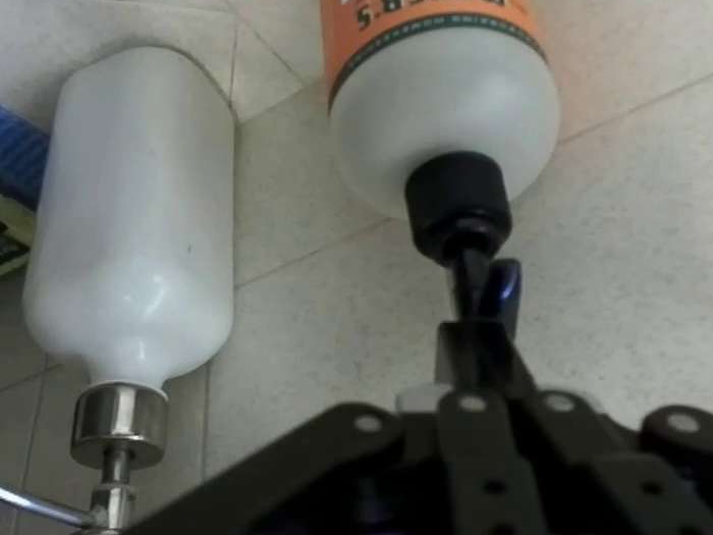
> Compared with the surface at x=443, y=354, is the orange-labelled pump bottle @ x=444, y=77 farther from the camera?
Yes.
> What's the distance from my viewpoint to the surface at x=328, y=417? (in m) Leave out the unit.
0.121
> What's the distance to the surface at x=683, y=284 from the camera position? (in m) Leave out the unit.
0.208
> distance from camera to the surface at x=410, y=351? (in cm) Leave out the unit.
24.9
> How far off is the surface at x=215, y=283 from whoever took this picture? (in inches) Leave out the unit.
11.0
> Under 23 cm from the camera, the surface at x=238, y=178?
No.
